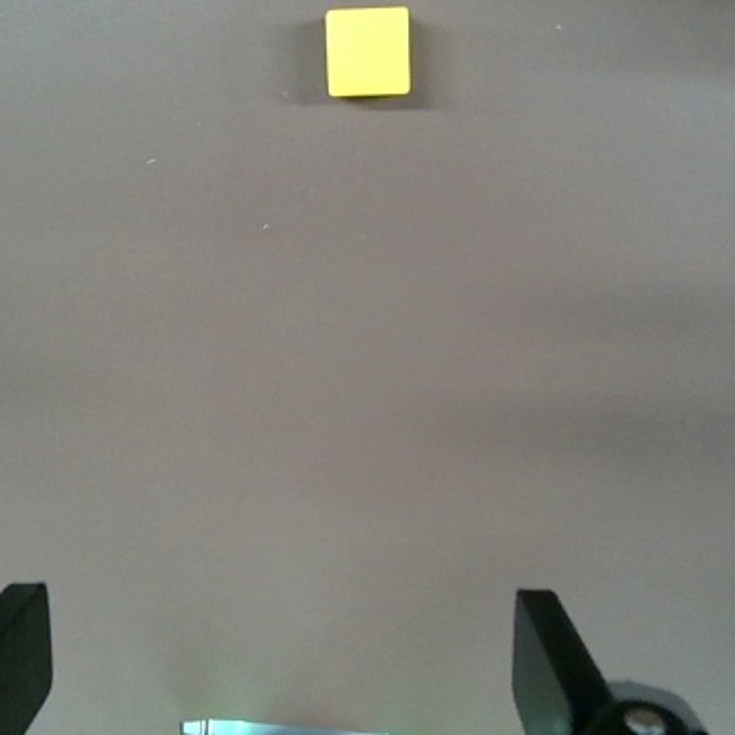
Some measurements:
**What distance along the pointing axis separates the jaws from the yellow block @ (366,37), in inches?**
13.0 inches

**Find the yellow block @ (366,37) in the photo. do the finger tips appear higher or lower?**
lower

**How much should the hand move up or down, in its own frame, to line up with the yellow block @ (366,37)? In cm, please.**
up 19.2 centimeters

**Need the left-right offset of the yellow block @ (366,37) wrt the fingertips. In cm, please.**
right 2.8 centimeters

